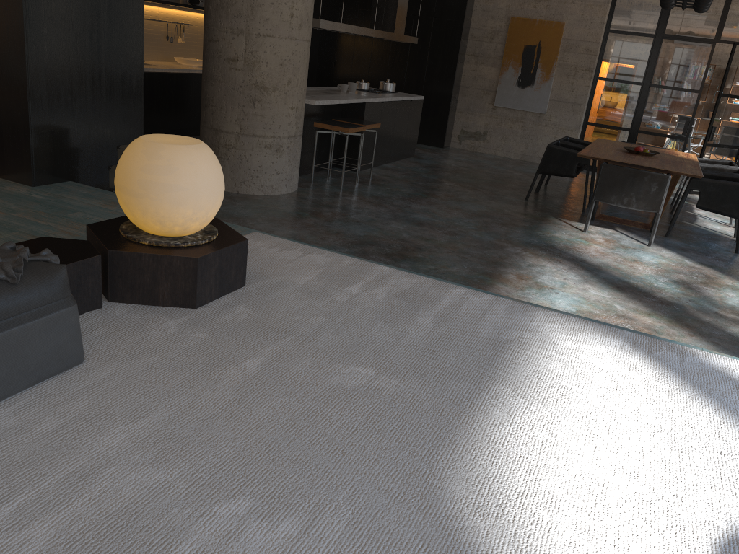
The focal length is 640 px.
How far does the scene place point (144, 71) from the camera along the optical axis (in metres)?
8.34

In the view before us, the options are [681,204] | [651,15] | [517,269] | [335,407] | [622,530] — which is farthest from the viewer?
[651,15]

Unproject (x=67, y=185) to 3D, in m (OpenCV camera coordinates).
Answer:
(-2.04, -0.62, 4.32)

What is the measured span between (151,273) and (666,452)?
80.0 inches

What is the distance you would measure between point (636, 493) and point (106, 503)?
4.81ft

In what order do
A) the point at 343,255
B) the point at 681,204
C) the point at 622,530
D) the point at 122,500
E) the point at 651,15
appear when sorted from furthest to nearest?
the point at 651,15 → the point at 681,204 → the point at 343,255 → the point at 622,530 → the point at 122,500

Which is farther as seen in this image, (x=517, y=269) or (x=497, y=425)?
(x=517, y=269)

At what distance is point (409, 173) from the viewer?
8.87 metres

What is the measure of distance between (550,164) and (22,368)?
7.00m

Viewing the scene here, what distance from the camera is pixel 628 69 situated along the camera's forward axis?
10669 millimetres

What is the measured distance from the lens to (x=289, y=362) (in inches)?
92.9

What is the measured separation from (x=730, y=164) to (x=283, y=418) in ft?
28.2

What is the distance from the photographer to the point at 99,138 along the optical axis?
15.0ft

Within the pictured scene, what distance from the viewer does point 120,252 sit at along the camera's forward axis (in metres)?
2.58

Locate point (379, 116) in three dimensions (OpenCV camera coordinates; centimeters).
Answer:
(13, -217, 866)

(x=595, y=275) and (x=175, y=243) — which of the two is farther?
(x=595, y=275)

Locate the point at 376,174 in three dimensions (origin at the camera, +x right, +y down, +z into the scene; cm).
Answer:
(9, -135, 846)

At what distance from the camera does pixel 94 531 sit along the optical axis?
58.2 inches

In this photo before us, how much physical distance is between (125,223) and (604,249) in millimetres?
4854

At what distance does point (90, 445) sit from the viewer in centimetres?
177

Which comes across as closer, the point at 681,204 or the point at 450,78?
the point at 681,204

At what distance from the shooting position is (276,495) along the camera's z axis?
5.49 ft

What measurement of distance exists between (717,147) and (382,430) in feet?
33.1
